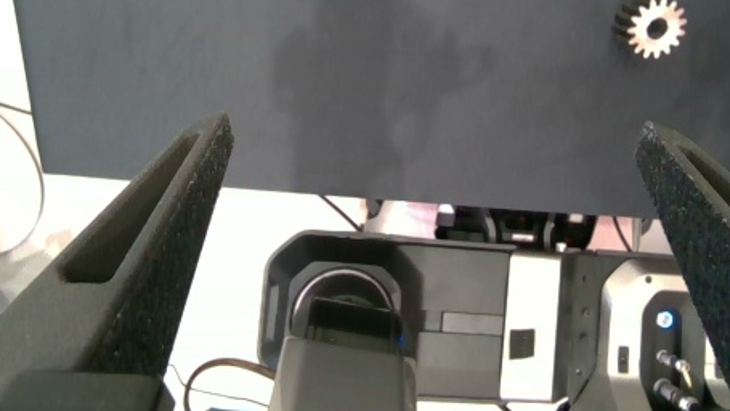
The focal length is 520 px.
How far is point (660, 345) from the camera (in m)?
0.54
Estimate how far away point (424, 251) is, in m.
0.50
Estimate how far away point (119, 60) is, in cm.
37.9
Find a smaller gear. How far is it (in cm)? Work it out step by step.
Position in the image: (650, 20)
Opposite edges: (650, 0), (650, 56)
Size in the image = 56 − 0 = 56 px
True size ≈ 3.9 cm
Distance = focal length × true size / size in the image = 520 × 3.9 / 56 = 36.2 cm
